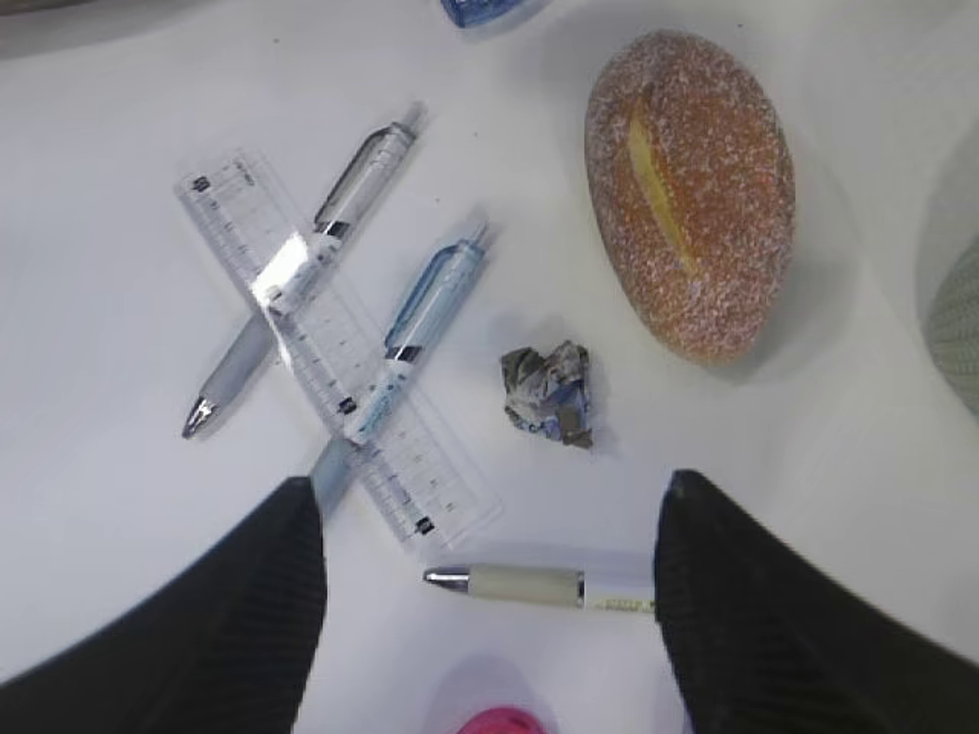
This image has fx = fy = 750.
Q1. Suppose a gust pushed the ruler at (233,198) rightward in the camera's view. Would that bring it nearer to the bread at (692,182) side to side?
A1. Yes.

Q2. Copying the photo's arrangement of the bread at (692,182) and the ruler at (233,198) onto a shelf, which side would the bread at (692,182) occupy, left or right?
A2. Right.

